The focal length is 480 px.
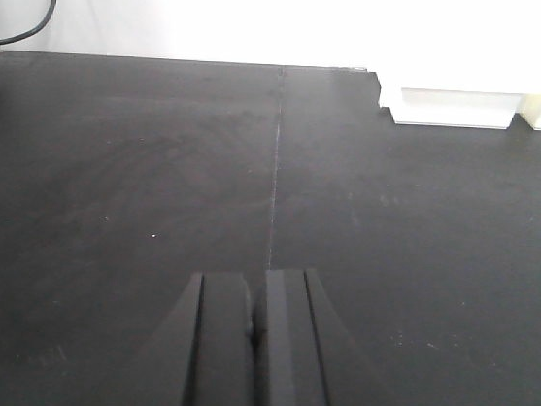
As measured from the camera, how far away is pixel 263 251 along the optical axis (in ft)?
1.219

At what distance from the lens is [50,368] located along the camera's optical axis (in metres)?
0.276

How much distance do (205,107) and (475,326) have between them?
40.5 centimetres

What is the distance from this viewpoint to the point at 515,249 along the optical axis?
0.388m

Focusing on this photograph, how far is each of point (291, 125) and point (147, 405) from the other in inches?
20.15

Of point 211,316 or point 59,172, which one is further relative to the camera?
point 59,172

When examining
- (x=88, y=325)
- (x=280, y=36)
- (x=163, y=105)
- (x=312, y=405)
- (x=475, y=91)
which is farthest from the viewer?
(x=280, y=36)

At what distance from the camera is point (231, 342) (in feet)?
0.285

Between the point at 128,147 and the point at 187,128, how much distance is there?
0.076 m

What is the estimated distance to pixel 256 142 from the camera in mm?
525

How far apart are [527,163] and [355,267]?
266mm

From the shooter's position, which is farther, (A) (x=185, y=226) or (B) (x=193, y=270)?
(A) (x=185, y=226)

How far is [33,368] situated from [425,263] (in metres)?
0.274

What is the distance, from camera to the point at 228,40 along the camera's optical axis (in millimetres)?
738

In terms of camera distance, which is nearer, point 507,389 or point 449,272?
point 507,389

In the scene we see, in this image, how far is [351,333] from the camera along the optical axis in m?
0.309

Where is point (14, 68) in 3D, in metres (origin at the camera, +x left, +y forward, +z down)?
(0.376, 0.687, -0.198)

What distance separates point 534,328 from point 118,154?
1.275 feet

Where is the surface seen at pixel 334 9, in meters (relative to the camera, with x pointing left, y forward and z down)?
(-0.095, 0.705, -0.286)

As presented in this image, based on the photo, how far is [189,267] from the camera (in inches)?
13.84

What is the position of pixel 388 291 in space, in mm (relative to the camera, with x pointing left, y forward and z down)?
(-82, 341, 62)

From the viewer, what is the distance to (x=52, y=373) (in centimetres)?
27.3

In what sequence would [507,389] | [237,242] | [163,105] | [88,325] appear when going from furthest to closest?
[163,105] > [237,242] > [88,325] > [507,389]
